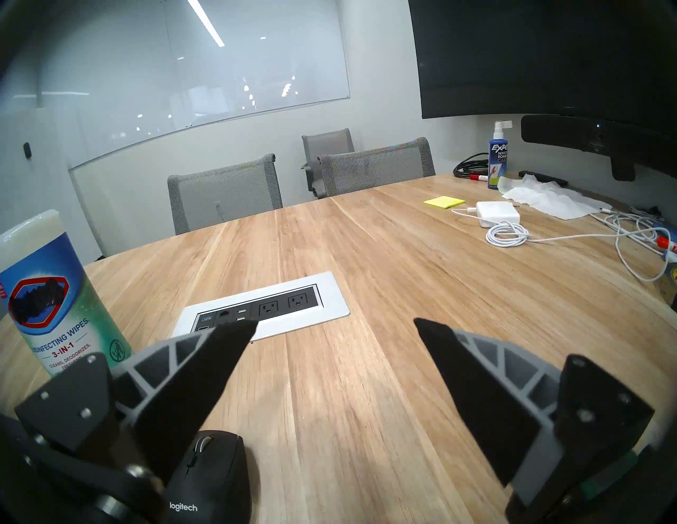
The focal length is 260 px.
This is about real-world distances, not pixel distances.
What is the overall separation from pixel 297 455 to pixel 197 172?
8.458 ft

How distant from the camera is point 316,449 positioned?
18.6 cm

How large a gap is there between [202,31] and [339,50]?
1218 millimetres

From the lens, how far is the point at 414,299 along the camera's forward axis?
332 mm

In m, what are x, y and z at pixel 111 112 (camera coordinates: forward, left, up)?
(1.838, 1.971, 1.261)

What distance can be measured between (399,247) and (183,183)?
90.5 centimetres

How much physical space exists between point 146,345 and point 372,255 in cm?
38.3

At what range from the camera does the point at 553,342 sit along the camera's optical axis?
0.749 ft

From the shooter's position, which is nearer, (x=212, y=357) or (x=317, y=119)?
(x=212, y=357)

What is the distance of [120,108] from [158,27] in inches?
30.75

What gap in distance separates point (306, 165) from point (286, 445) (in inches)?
95.15

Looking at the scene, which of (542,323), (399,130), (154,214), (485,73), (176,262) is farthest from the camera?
(154,214)

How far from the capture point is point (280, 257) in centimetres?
51.8

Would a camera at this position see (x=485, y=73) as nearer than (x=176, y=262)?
No

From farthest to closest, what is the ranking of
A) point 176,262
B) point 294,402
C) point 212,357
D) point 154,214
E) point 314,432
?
1. point 154,214
2. point 176,262
3. point 294,402
4. point 314,432
5. point 212,357

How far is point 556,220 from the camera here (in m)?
0.471

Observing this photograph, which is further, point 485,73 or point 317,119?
point 317,119

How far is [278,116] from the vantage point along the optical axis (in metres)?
2.265

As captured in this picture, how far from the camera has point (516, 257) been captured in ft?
1.246

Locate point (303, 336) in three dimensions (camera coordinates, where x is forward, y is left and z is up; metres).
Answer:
(0.304, 0.037, -0.097)

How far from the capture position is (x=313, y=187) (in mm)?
2234

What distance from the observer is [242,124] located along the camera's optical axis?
221.3cm

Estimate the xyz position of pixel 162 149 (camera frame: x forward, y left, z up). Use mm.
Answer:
(2101, 1542, 948)
